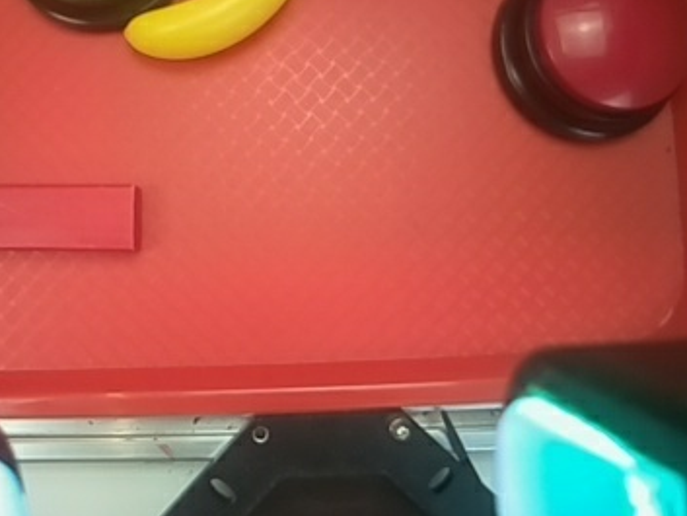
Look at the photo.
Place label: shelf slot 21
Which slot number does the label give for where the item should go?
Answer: Shelf slot 21
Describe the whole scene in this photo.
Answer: A red tray with a woven-looking texture fills most of the view, holding a yellow banana-shaped object, a flat red block and a red dome-shaped button on a black base. Part of another dark object shows at the top left. Along the bottom are black gripper parts and a glowing teal shape at the right, with a metal rail behind them.
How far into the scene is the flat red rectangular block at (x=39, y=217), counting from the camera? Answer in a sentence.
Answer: It's about 26.9 cm away.
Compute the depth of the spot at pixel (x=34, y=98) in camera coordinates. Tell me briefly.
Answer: Estimated at 27.7 cm.
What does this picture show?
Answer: It shows a close view from above of a red tray with a few objects on it, with parts of a gripper along the bottom edge.
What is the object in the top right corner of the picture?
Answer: It is a red dome-shaped push button on a black base.
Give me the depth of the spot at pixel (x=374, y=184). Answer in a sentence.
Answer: The depth is 29.7 cm.
